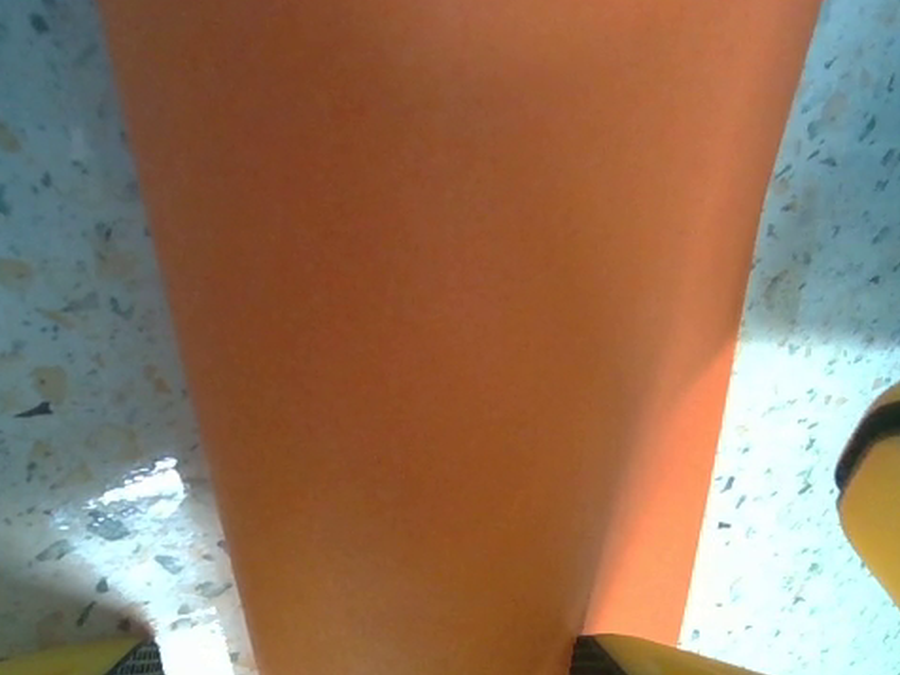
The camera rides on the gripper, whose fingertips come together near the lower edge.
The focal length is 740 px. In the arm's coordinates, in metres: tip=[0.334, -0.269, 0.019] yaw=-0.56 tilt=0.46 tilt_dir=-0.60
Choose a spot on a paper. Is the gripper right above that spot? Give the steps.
Paper: at (447, 282)
Going straight down, the gripper lands at: (348, 644)
Offset right in the picture ≈ 0.012 m
Offset up in the picture ≈ 0.047 m
Picture right, in the arm's axes = (cos(yaw), sin(yaw)) = (cos(-0.56), sin(-0.56)) = (0.847, -0.531)
Picture up, in the arm's axes = (-sin(yaw), cos(yaw)) = (0.531, 0.847)
Move = offset right · picture right + offset up · picture up = 0.012 · (0.847, -0.531) + 0.047 · (0.531, 0.847) = (0.035, 0.033) m
New position = tip + move = (0.334, -0.269) + (0.035, 0.033) = (0.369, -0.236) m
Length of the move = √(0.035² + 0.033²) = 0.048 m
Lined up (within 0.02 m)? 0.048 ≥ 0.02, so no
